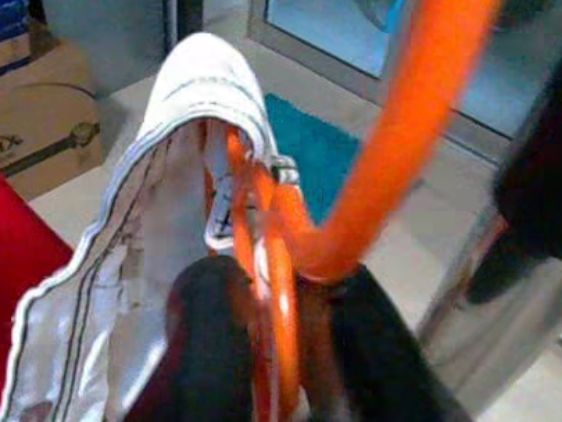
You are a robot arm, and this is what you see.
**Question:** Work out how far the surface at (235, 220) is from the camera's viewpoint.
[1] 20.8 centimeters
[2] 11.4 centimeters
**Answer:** 2

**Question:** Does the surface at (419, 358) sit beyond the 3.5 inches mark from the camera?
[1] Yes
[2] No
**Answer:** 2

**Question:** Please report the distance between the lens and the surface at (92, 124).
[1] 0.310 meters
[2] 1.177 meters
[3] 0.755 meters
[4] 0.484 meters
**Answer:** 2

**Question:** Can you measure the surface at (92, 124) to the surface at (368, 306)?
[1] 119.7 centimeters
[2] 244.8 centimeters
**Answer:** 1

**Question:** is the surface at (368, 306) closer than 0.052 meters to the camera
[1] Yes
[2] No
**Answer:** 2

